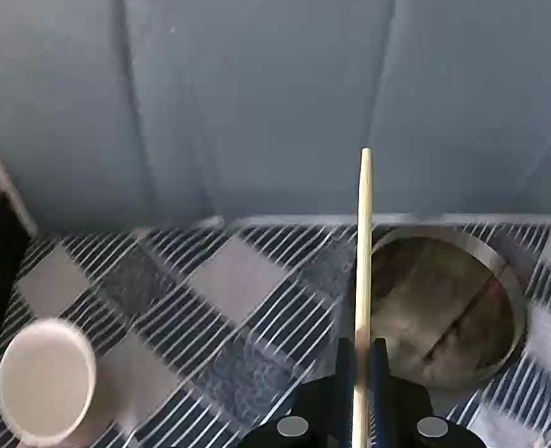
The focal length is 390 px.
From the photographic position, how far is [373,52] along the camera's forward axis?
275 mm

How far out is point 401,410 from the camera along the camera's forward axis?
0.254 feet

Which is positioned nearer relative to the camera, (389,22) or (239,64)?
(389,22)

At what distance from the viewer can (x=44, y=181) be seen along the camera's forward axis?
0.367m

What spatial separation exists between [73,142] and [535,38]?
1.381 feet

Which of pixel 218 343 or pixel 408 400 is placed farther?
pixel 218 343

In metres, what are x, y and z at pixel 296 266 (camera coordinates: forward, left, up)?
(0.395, -0.021, -0.043)

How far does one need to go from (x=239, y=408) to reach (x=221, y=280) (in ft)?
0.424

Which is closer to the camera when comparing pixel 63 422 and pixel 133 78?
pixel 63 422

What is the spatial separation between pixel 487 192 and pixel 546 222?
136mm

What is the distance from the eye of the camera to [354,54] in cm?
27.7

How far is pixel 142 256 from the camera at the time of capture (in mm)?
401

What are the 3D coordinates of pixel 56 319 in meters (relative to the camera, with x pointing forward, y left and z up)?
(0.350, 0.233, -0.091)

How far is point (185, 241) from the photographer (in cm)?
41.4

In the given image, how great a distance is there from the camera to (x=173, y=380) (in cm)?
31.6

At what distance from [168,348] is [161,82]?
229 mm

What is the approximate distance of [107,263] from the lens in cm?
39.5

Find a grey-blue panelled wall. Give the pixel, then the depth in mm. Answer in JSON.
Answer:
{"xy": [296, 32], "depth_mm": 264}
